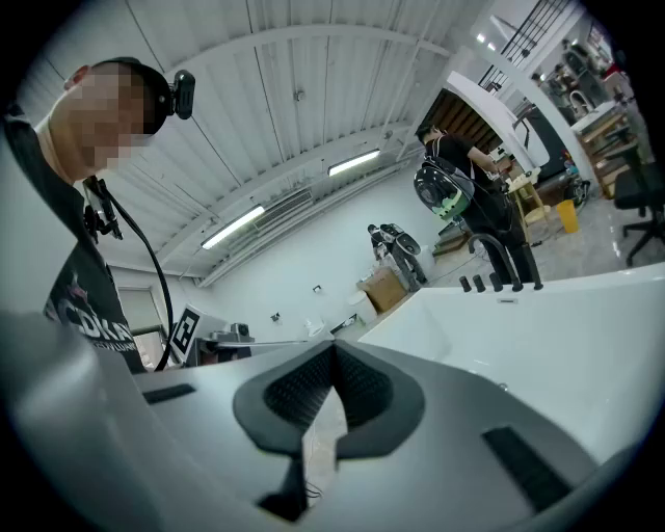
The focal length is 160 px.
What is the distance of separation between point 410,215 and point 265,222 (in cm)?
326.8

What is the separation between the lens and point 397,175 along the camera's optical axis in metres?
3.60

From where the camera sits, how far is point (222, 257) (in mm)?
3041

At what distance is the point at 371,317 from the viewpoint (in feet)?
8.47

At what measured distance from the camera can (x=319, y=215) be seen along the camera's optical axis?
11.252 ft

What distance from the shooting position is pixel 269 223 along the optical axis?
2.77 metres

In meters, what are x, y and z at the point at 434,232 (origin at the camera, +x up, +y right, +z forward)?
(0.814, 2.567, 3.467)

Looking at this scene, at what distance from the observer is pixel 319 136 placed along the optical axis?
1815 mm

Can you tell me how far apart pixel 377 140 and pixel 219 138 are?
8.253ft

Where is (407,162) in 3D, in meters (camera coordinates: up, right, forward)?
(2.620, 1.942, 3.374)

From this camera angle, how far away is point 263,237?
9.575 ft

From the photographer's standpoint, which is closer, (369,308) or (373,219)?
(369,308)

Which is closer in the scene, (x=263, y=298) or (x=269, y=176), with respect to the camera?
(x=269, y=176)

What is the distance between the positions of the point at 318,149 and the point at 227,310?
12.194ft

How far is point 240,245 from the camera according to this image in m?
2.91

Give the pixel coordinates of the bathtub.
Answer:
(561,321)

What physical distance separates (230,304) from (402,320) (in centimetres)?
359.8

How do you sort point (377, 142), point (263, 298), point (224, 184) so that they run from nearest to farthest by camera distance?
1. point (224, 184)
2. point (377, 142)
3. point (263, 298)
